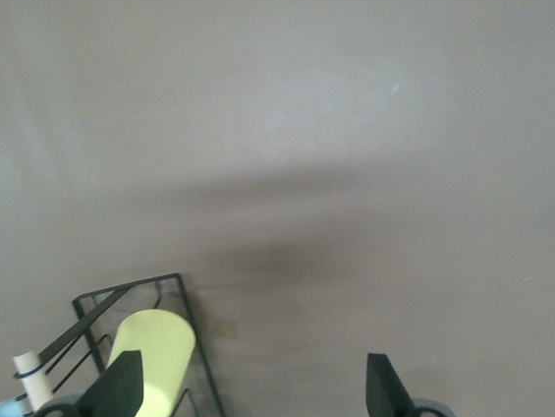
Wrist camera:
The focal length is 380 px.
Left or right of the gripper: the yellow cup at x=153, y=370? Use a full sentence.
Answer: Compared with the jaws, the yellow cup at x=153, y=370 is off to the left.
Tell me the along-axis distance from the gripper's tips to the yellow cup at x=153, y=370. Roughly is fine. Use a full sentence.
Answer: Along where the gripper points, the separation between its tips and the yellow cup at x=153, y=370 is 13cm.
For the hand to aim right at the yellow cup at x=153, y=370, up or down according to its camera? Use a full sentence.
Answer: In image space, the end effector points at the yellow cup at x=153, y=370 after moving down.
